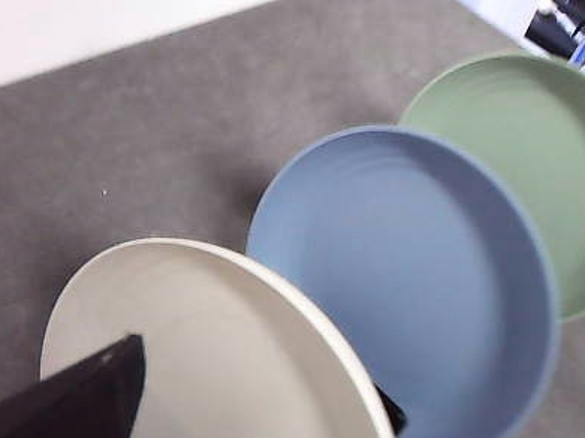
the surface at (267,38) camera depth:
73.2cm
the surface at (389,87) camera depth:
71.8cm
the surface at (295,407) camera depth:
31.0cm
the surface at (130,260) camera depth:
32.8cm
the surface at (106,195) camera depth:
54.3cm
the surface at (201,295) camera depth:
32.6cm
